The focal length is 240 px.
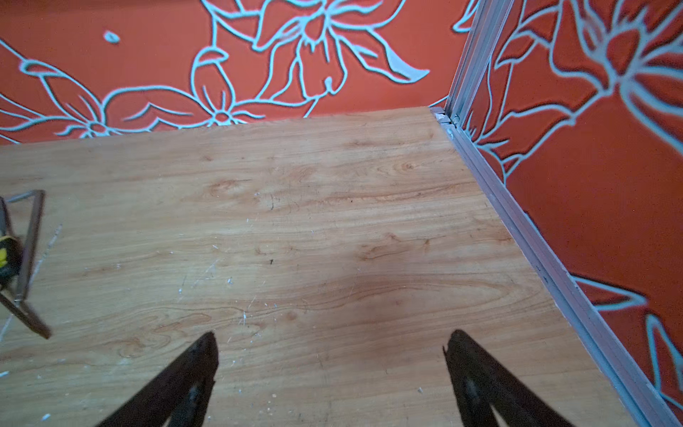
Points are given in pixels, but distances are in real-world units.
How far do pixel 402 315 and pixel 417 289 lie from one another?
3.1cm

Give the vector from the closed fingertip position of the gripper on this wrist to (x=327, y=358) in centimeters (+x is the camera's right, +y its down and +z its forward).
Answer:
(-0.4, 7.7, 12.0)

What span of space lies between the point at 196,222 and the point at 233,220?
48mm

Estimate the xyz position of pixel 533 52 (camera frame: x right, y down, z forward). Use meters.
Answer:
(0.271, -0.195, 0.323)

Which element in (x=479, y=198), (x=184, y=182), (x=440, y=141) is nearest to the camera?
(x=479, y=198)

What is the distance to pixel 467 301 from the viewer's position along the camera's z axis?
23.9 cm

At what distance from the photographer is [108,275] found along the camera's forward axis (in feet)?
0.885

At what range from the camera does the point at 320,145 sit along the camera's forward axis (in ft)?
1.311

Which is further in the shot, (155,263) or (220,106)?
(220,106)

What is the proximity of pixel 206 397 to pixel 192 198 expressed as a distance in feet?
0.995

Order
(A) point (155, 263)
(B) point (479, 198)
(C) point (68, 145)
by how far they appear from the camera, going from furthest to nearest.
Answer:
(C) point (68, 145), (B) point (479, 198), (A) point (155, 263)

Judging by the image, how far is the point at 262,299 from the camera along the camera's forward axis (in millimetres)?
248

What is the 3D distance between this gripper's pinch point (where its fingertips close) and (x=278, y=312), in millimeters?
163

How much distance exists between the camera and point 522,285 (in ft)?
0.807

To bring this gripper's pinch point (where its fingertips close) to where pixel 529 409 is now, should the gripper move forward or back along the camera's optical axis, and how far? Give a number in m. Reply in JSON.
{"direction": "back", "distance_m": 0.035}

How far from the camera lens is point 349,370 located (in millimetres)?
208

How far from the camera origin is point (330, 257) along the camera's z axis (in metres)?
0.275

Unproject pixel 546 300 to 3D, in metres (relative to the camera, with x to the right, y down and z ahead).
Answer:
(0.211, 0.087, 0.237)

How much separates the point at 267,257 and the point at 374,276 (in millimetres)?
123

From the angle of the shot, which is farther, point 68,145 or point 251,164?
point 68,145

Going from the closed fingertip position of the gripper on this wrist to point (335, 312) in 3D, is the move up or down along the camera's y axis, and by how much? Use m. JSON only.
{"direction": "down", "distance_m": 0.048}

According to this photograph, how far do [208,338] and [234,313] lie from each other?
0.170 metres

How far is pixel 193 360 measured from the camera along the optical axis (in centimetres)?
7.9

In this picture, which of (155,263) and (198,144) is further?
(198,144)

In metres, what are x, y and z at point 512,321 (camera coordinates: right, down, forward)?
(0.170, 0.102, 0.227)

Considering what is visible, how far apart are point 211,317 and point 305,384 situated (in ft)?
0.363

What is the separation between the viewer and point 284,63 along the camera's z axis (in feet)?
1.337
